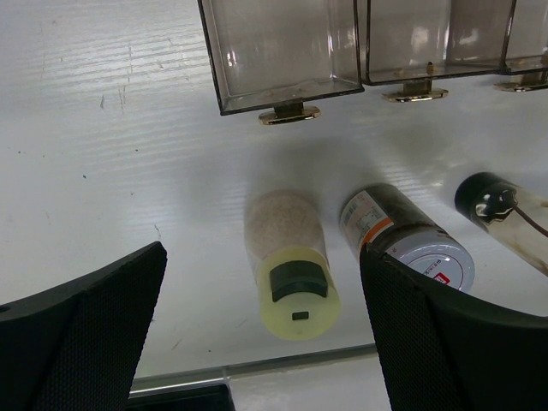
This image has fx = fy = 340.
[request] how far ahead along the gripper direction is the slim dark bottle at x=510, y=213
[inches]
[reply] 2.7 inches.
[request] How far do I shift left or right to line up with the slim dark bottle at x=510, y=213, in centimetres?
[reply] Right 17.5 centimetres.
